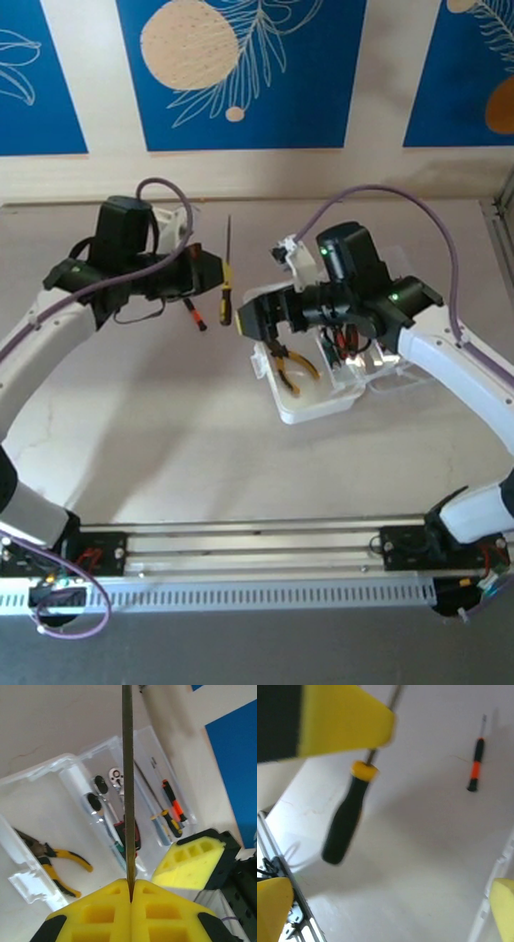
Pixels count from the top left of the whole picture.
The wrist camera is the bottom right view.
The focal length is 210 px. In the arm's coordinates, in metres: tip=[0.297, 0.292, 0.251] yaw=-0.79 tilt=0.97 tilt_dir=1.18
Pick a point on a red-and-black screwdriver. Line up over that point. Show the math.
Red-and-black screwdriver: pixel (476, 765)
Where the gripper would land: (477, 898)
Offset right in the picture ≈ 0.031 m
Offset up in the picture ≈ 0.197 m
Picture right, in the arm's axes = (cos(yaw), sin(yaw)) = (cos(-0.79), sin(-0.79)) = (0.704, -0.710)
Picture up, in the arm's axes = (-sin(yaw), cos(yaw)) = (0.710, 0.704)
Move = offset right * picture right + offset up * picture up = 0.031 * (0.704, -0.710) + 0.197 * (0.710, 0.704) = (0.162, 0.117) m
New position = tip + move = (0.297, 0.292) + (0.162, 0.117) = (0.459, 0.409) m
Distance to move = sqrt(0.162^2 + 0.117^2) = 0.200 m
Lined up already (within 0.02 m)? 0.200 >= 0.02, so no
